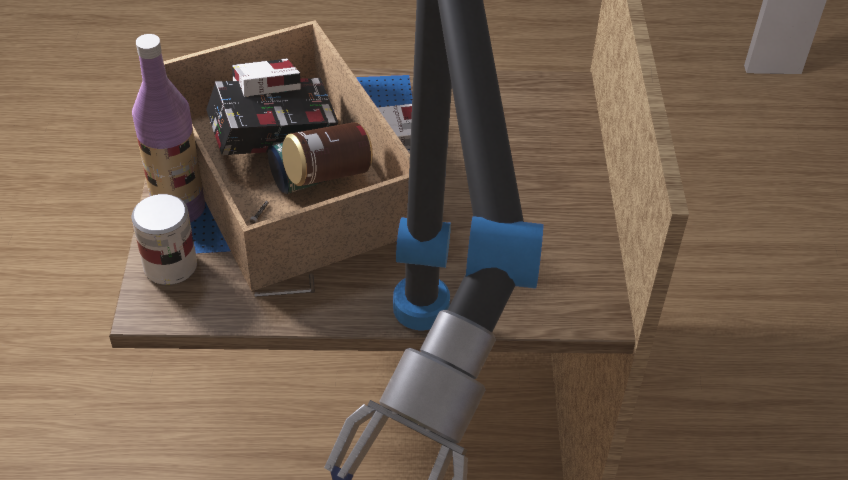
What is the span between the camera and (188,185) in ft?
5.28

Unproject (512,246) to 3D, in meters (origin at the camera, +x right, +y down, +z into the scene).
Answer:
(0.076, 0.006, 0.988)

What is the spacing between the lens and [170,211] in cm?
151.9

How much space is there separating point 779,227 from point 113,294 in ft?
4.93

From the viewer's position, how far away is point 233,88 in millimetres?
1681

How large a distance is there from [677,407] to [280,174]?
3.434ft

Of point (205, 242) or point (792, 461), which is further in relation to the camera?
point (792, 461)

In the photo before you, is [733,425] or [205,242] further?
[733,425]

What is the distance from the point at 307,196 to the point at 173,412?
759 mm

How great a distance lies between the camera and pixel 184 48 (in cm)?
302.9

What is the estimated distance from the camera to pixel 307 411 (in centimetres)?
226.2

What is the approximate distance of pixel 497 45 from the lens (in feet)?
10.07

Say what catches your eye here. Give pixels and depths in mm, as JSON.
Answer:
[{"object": "bottle", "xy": [166, 132], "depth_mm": 1523}, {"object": "box", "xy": [266, 115], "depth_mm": 1674}]

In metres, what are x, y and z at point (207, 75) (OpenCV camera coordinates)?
(-0.333, -0.253, 1.762)

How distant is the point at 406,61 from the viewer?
301.5cm

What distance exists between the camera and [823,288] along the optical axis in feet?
8.25

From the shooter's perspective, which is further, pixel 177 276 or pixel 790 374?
pixel 790 374

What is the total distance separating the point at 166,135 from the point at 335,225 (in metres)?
0.26
